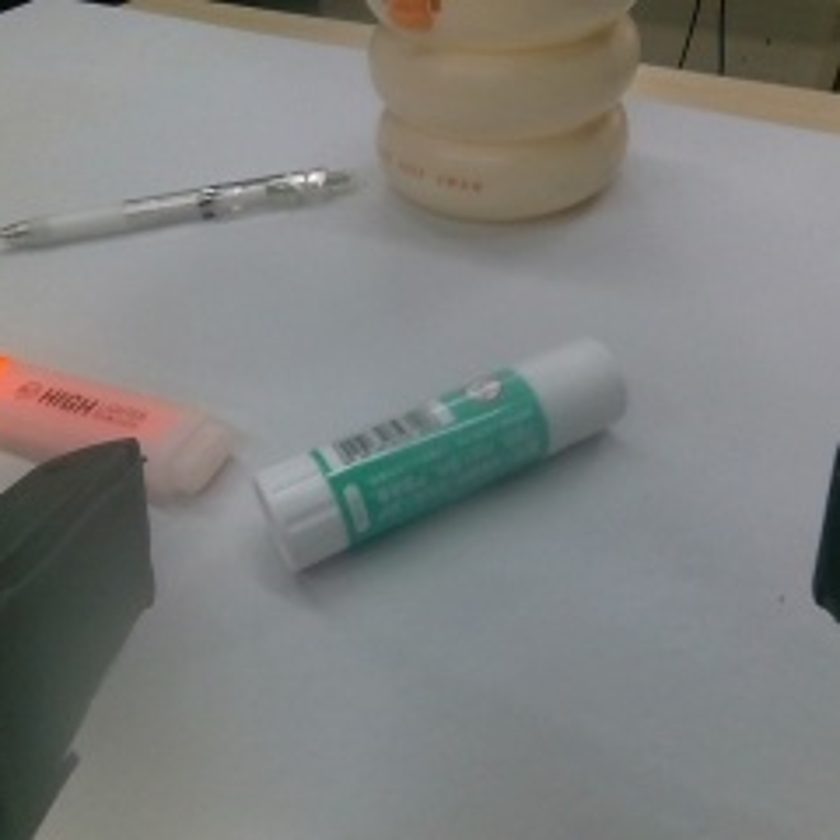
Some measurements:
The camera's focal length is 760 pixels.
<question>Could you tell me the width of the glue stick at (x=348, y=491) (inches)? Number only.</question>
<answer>0.9</answer>
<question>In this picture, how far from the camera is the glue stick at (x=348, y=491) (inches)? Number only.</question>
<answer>6.8</answer>
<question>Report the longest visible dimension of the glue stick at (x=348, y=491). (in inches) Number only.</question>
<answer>3.7</answer>
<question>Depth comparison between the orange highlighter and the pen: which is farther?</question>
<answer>pen</answer>
